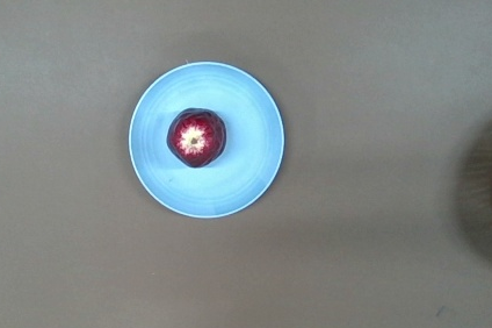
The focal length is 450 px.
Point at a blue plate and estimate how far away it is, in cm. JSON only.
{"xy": [221, 189], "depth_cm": 60.2}
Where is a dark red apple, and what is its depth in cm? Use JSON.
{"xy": [195, 140], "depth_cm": 51.7}
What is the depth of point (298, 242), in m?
0.627
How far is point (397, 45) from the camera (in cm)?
57.0
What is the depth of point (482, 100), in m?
0.581
